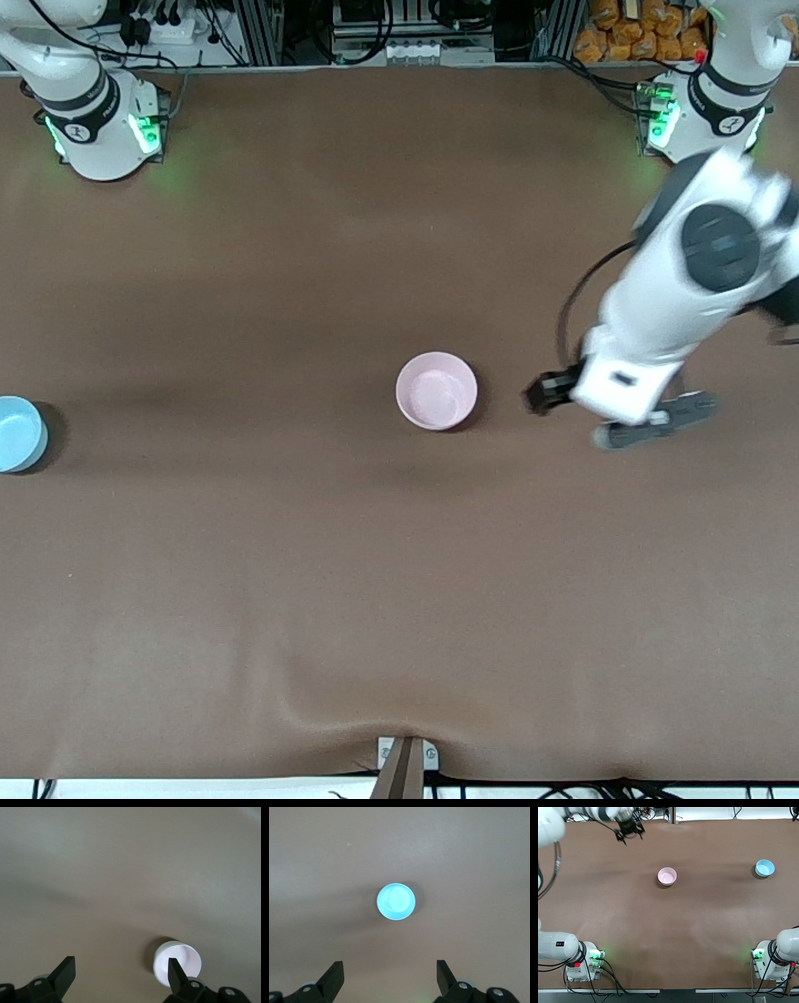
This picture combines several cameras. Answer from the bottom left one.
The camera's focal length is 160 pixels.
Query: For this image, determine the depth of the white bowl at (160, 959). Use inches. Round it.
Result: ~16 inches
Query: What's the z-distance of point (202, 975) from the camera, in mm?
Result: ~450 millimetres
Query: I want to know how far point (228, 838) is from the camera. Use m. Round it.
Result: ~0.38 metres
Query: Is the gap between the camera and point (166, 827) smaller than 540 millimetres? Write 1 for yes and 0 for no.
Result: 1
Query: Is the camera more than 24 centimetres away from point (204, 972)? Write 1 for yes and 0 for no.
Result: 1
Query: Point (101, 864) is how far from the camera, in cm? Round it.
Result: ~38 centimetres
